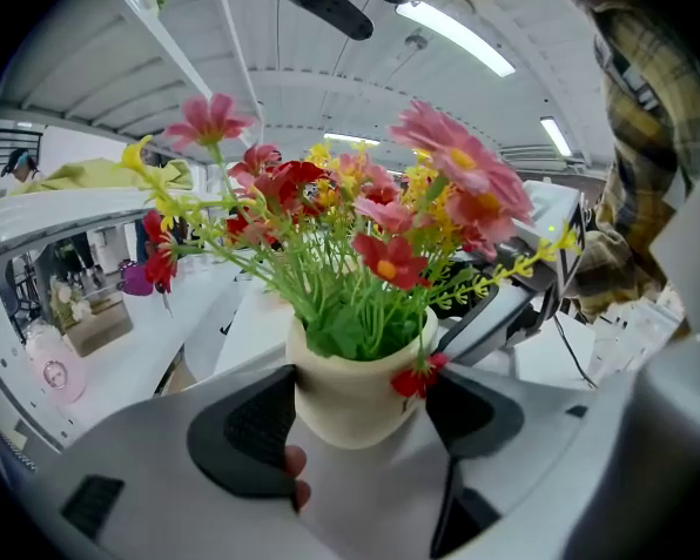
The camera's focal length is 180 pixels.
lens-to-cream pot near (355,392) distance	6.8 cm
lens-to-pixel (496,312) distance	9.8 cm
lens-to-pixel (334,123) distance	311.7 cm
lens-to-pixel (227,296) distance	74.1 cm
